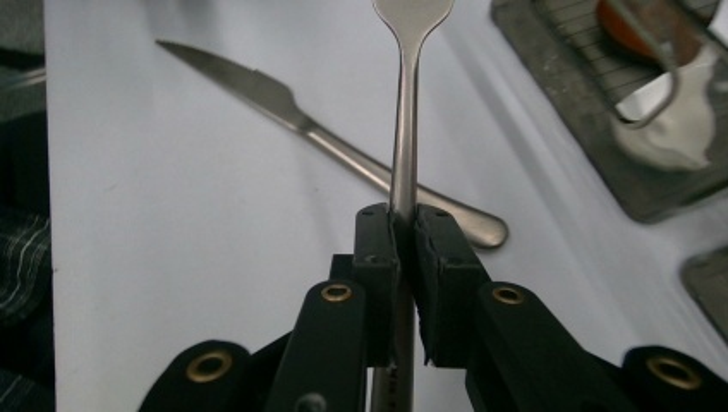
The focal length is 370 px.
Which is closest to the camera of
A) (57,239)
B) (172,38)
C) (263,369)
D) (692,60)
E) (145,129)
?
(263,369)

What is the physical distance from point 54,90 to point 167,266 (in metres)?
0.144

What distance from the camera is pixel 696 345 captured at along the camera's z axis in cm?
14.8

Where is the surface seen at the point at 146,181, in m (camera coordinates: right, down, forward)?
(-0.112, -0.013, 0.192)

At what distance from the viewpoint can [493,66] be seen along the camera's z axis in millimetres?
208

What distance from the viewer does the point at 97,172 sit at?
19.6cm

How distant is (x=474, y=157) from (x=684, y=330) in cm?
11.2

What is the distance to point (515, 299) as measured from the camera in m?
0.068

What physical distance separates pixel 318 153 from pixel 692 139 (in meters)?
0.152

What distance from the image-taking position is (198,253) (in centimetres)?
17.5

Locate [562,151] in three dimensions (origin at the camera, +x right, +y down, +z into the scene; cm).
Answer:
(9.8, -2.7, 18.4)

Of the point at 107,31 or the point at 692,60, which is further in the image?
the point at 107,31

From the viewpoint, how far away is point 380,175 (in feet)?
0.593

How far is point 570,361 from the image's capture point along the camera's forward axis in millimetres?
53

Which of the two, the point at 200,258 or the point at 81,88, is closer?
the point at 200,258

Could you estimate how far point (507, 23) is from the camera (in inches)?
8.12

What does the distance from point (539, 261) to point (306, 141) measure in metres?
0.126
